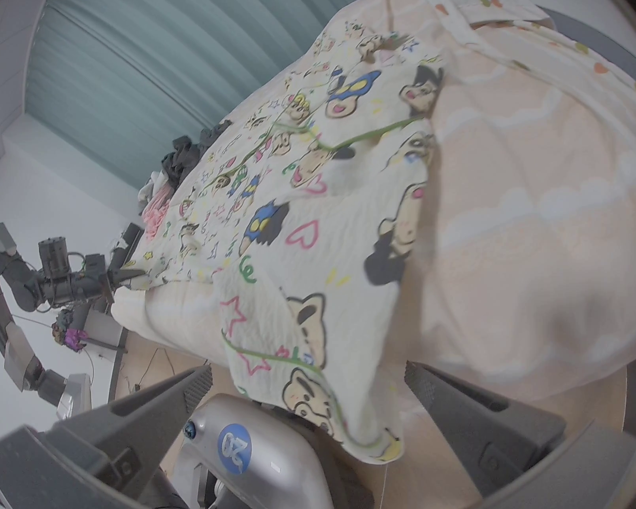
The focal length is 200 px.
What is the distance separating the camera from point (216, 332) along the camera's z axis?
6.88 inches

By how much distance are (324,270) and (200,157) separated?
957 mm

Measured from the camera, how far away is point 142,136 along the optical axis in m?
1.465

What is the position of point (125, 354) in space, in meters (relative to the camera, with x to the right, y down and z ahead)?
(-2.215, 1.133, 1.597)

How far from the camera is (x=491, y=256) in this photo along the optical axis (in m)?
0.076

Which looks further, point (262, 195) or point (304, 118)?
point (304, 118)

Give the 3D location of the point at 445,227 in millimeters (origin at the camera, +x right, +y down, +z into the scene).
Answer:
(64, -14, 94)

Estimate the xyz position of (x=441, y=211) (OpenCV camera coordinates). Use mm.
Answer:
(65, -23, 98)

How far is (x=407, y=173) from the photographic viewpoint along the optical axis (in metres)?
0.108

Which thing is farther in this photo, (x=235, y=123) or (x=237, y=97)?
(x=237, y=97)

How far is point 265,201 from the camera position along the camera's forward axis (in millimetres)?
175

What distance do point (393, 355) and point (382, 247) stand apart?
0.182ft

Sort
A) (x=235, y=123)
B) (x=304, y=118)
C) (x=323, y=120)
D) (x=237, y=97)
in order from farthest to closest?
(x=237, y=97) → (x=235, y=123) → (x=304, y=118) → (x=323, y=120)

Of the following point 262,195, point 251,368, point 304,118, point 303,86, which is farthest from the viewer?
point 303,86

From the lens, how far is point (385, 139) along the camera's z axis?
0.434 ft

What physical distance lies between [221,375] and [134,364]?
4.996 ft

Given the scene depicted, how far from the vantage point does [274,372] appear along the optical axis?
11.7 centimetres

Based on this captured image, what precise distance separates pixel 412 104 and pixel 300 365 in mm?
197

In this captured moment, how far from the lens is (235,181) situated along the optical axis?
0.948ft

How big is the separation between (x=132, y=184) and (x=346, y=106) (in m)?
3.192

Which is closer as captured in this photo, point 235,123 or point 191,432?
point 191,432

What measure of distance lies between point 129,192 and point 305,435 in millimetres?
3167

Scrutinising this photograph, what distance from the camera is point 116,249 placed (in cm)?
178.3
